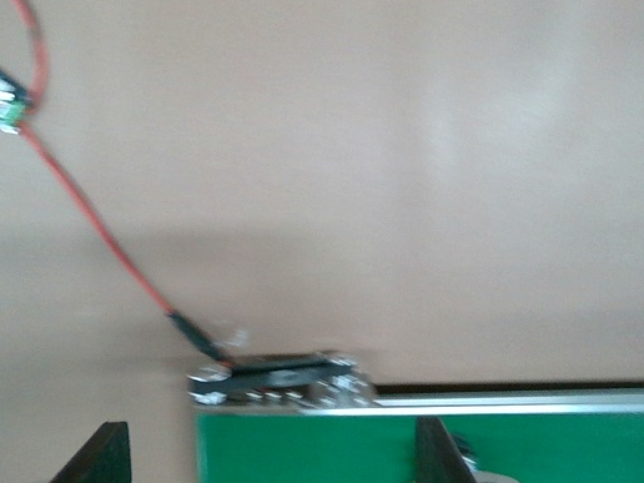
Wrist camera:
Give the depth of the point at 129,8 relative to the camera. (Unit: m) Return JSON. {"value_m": 0.372}
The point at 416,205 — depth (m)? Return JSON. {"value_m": 0.401}
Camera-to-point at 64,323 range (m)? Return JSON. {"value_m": 0.400}
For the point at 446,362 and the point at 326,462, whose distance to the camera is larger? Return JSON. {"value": "point at 446,362"}
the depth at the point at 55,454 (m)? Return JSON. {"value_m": 0.413}
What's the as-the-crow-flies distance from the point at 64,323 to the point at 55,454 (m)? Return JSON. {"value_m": 0.121}
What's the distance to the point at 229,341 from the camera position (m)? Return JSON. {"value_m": 0.408}
